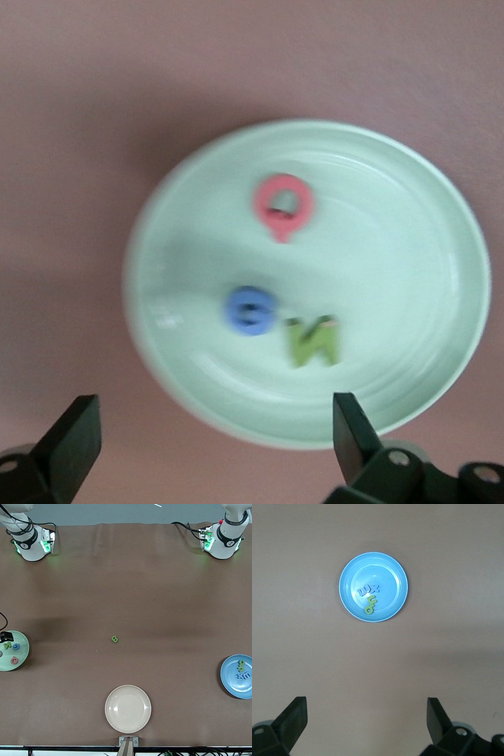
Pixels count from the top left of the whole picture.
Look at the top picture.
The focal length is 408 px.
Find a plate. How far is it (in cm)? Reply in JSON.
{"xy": [430, 220], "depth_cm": 22.1}
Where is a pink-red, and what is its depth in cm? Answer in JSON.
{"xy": [283, 205], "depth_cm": 23.1}
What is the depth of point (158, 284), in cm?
24.6
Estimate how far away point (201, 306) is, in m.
0.255
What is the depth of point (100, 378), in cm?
28.6
